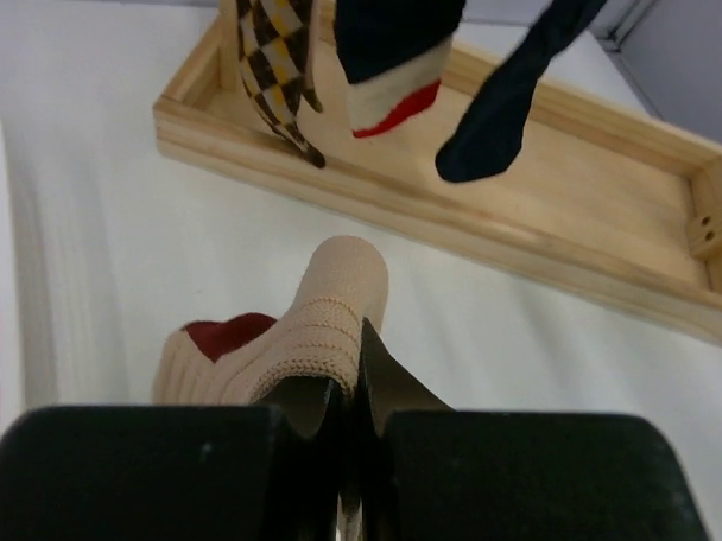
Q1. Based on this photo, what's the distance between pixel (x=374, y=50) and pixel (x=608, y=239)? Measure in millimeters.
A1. 353 mm or so.

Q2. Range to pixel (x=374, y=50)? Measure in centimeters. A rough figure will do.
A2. Roughly 24 cm from the viewpoint.

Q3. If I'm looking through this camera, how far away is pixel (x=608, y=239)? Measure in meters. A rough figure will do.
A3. Looks like 0.48 m.

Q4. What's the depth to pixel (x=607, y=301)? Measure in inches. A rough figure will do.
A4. Looks like 17 in.

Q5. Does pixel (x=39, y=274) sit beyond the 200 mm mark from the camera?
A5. yes

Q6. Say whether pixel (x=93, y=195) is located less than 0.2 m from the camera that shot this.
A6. no

